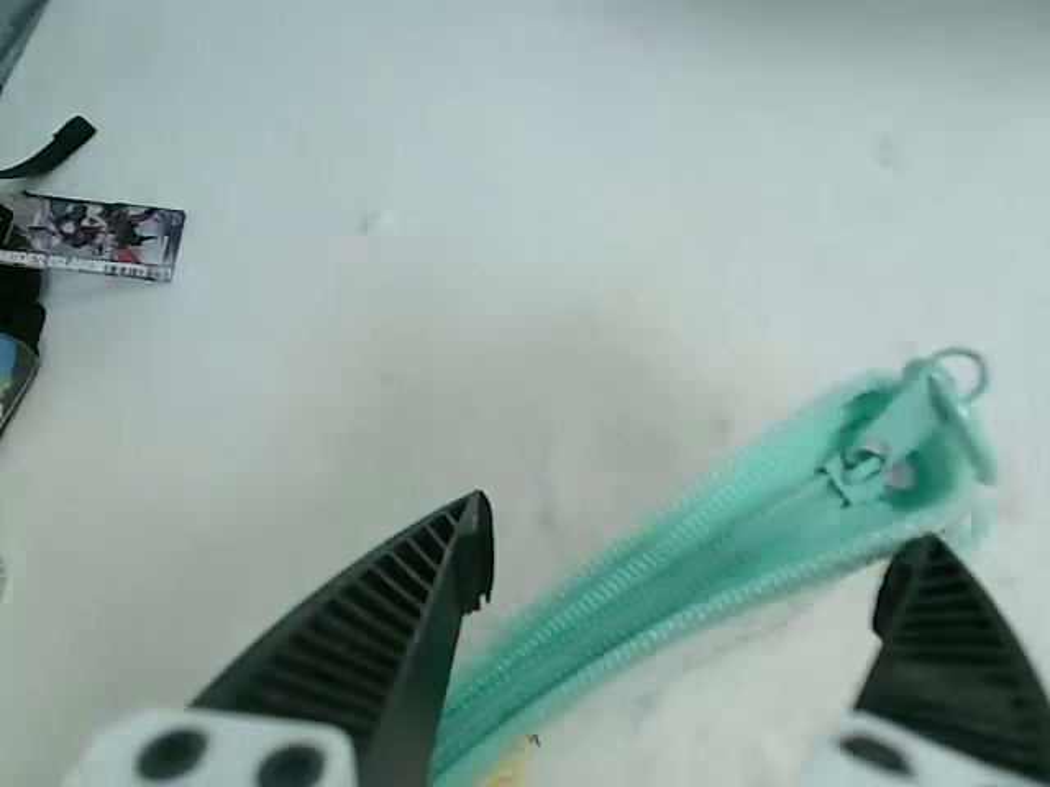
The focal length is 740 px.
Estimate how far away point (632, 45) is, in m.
0.42
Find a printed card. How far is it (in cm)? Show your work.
Location: (91, 238)
Endpoints: (12, 228), (179, 246)
Size in the image = sqrt((179 - 12)**2 + (246 - 228)**2) = 168 px
True size ~ 10.2 cm
Distance = focal length * true size / size in the image = 740 * 10.2 / 168 = 44.9 cm
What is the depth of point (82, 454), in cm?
42.7
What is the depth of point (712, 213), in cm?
37.2
